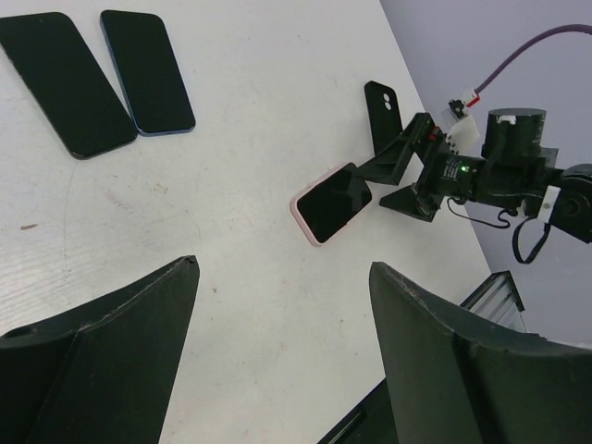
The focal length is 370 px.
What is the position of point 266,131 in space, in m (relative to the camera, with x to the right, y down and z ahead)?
(-0.037, -0.129, 0.497)

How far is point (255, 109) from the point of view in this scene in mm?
495

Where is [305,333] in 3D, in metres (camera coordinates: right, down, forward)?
(0.015, 0.136, 0.461)

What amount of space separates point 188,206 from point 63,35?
0.693ft

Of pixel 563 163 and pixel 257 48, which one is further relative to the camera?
pixel 563 163

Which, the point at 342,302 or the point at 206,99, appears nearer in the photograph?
the point at 206,99

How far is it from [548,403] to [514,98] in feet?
2.487

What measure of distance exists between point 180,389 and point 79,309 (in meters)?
0.311

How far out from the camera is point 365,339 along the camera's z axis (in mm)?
515

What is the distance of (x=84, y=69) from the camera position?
14.56 inches

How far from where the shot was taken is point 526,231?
0.728m

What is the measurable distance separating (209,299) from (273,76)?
32.9 centimetres

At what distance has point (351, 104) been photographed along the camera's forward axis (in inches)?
24.14

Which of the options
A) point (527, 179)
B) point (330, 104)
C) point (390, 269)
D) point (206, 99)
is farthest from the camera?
point (330, 104)

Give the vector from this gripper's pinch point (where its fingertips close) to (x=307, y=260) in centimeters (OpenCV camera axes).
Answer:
(2.3, 2.9, 33.9)

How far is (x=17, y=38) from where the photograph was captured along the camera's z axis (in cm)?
34.1

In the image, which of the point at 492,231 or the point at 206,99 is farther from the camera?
the point at 492,231

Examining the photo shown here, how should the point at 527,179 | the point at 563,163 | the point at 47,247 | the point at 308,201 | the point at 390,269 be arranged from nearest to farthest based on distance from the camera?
the point at 390,269 → the point at 47,247 → the point at 527,179 → the point at 308,201 → the point at 563,163

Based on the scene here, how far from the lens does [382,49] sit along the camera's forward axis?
70.5cm

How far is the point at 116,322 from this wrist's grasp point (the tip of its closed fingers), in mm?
74

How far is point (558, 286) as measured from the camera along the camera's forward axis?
721 mm

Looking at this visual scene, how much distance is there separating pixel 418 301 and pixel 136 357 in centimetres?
7.7

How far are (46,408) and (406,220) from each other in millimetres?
614

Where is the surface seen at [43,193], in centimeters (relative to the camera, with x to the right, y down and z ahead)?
(-23.1, -3.0, 33.3)

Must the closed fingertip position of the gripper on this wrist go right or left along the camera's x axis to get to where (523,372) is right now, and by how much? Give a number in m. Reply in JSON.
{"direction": "right", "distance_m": 0.036}

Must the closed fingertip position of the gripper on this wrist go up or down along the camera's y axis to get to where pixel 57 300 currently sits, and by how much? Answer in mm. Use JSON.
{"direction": "down", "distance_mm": 49}

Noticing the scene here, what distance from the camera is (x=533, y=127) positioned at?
385 mm
